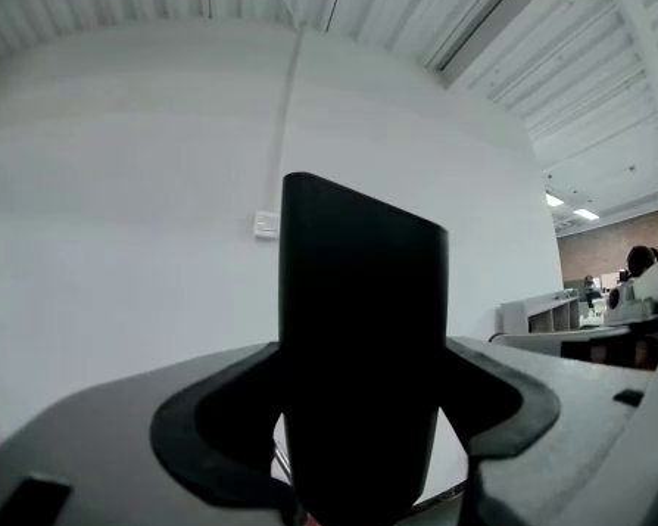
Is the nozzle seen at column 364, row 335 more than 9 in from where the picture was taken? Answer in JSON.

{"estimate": false}

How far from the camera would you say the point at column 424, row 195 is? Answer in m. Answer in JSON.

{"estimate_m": 0.927}

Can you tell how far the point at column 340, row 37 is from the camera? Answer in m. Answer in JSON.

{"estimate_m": 1.002}

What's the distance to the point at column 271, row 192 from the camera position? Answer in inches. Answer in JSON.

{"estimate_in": 30.8}

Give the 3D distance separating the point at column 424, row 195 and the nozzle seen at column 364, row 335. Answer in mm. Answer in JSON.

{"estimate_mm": 997}

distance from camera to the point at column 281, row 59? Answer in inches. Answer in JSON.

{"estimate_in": 34.6}

